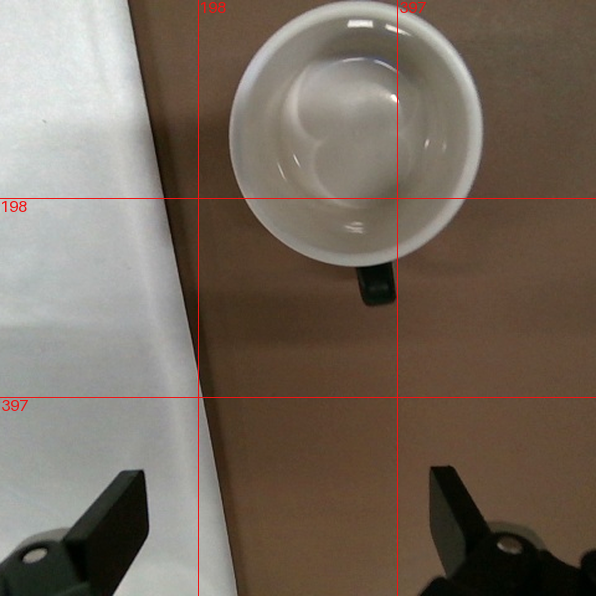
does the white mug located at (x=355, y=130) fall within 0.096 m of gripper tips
no
